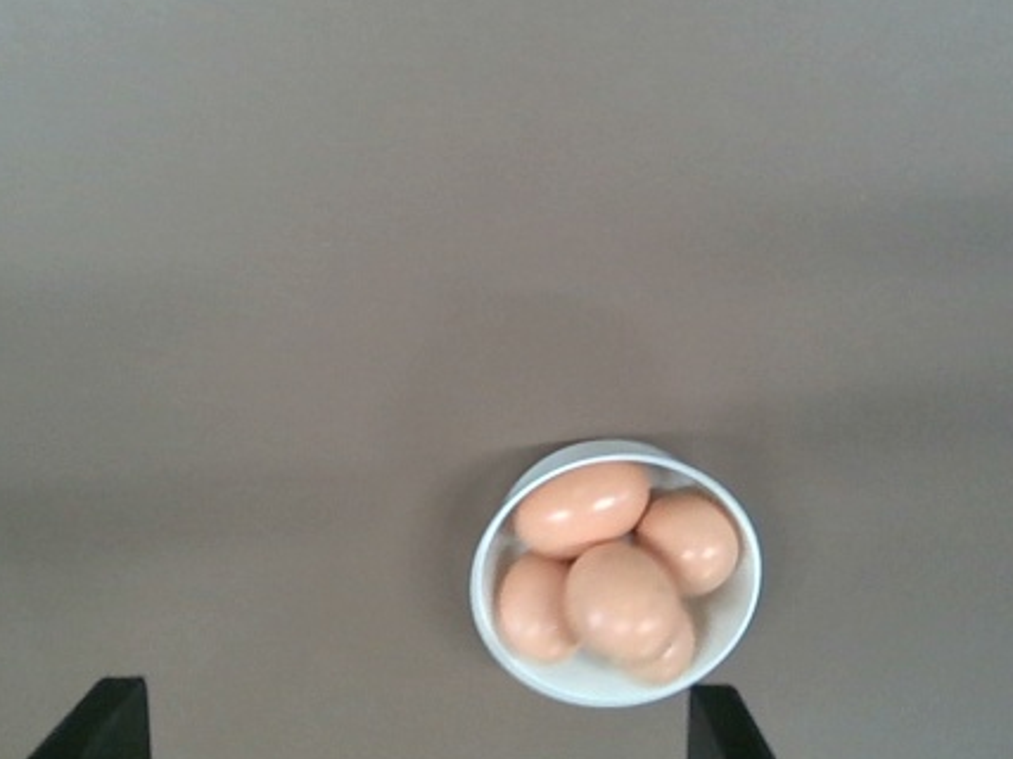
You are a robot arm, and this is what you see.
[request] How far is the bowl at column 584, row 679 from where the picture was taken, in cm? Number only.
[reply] 39.9
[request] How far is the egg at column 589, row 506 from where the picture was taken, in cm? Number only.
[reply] 37.7
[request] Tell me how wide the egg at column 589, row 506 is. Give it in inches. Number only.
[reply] 1.2
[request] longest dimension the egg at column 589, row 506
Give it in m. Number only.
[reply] 0.059
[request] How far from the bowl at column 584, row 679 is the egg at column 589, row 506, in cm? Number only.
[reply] 8.2
